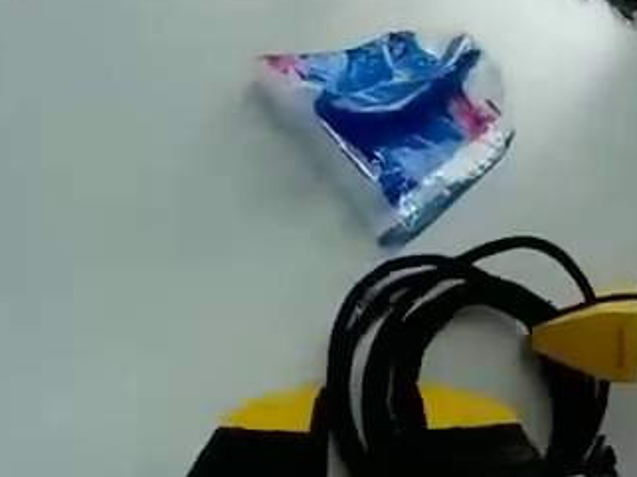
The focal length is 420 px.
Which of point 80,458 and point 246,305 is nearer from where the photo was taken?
point 80,458

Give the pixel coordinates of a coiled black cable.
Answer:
[448, 345]

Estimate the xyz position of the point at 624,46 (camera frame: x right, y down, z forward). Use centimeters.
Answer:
(58.8, -36.7, 58.5)

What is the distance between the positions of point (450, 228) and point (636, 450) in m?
0.152

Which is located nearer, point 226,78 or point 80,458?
point 80,458

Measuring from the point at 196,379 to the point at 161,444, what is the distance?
2.4 centimetres

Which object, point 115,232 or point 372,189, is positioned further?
point 372,189

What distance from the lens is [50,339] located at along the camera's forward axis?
110 mm

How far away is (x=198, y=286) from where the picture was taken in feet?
0.445

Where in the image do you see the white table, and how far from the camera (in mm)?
[121,187], 145 mm

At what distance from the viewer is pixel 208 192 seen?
0.155 m

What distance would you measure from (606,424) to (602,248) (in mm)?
113

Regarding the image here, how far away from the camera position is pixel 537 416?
141 mm

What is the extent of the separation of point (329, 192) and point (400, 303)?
0.182 ft

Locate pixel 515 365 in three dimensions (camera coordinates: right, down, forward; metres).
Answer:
(0.079, 0.054, 0.152)

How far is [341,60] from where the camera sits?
0.221 meters

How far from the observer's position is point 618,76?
1.429ft

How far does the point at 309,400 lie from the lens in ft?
0.373

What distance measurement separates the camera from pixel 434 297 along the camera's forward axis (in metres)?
0.151
